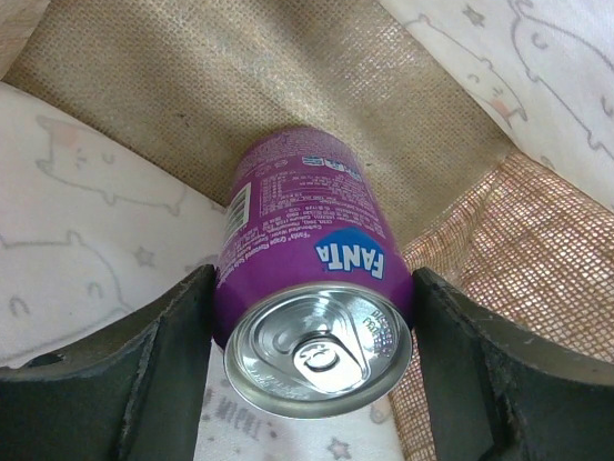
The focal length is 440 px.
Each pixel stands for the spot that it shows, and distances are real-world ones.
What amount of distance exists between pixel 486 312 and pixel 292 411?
6.6 cm

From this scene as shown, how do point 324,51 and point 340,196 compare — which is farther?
point 324,51

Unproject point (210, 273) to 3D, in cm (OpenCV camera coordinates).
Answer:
(-3.1, 1.4, 13.9)

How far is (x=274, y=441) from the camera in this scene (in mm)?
141

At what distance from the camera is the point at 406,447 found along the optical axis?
0.564ft

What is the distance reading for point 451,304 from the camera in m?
0.108

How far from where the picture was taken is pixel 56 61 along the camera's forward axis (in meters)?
0.178

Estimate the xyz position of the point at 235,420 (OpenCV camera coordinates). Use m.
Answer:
(-0.023, 0.060, 0.138)

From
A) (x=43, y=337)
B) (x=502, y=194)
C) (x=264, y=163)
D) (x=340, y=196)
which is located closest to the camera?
(x=43, y=337)

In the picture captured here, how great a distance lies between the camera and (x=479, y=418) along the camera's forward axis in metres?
0.087

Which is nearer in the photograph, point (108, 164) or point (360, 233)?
point (360, 233)

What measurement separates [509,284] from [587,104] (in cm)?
6.9

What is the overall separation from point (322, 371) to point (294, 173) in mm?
67

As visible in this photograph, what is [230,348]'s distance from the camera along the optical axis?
12.0 cm

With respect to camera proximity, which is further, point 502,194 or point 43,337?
point 502,194

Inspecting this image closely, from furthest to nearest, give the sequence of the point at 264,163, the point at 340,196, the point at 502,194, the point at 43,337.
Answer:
the point at 502,194
the point at 264,163
the point at 340,196
the point at 43,337

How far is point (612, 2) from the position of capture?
8.1 cm

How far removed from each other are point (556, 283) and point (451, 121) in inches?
3.77

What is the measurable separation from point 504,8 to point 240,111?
118mm

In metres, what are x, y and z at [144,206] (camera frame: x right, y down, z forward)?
(-0.067, -0.010, 0.180)

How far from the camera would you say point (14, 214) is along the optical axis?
0.441ft

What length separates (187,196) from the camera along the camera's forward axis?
0.205 metres

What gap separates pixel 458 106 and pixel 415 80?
0.025m
